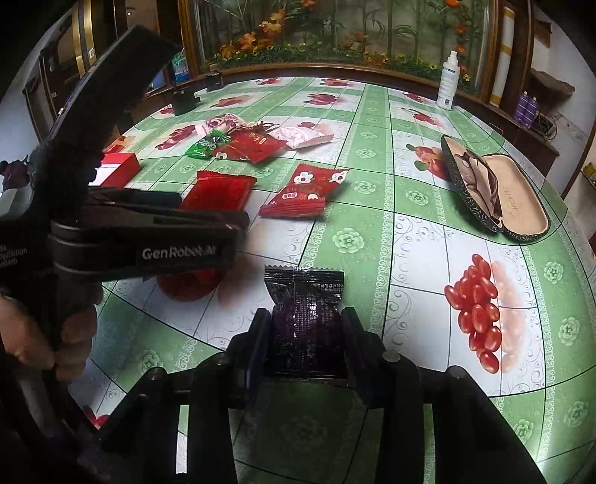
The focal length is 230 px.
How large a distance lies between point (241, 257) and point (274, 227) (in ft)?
0.114

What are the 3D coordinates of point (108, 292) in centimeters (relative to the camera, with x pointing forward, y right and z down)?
(13.8, -16.2, 3.0)

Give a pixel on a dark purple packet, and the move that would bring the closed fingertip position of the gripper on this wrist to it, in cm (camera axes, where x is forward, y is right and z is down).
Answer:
[304, 309], offset (-1.2, -0.1, -0.9)

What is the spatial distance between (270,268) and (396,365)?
0.086 metres

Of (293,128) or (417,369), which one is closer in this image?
(417,369)

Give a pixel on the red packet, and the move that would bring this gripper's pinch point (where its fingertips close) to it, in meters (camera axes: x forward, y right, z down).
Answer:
(220, 190), offset (0.050, -0.072, -0.093)

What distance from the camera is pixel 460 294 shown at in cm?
13.1

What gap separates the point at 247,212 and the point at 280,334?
10.7 cm

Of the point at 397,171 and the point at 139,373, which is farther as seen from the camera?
the point at 397,171

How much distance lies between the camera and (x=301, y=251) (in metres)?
0.157

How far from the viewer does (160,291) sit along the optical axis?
139mm

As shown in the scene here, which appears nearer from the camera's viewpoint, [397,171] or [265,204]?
[265,204]

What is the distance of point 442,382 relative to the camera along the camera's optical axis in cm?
6.2

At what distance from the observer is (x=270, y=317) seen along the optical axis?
0.114 metres

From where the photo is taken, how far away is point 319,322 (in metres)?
0.113

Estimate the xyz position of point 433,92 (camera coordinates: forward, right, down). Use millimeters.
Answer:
(850, 700, -883)

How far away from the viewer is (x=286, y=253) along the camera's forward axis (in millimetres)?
156

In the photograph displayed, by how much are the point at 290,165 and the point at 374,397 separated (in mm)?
213

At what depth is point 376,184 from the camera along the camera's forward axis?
20.0cm
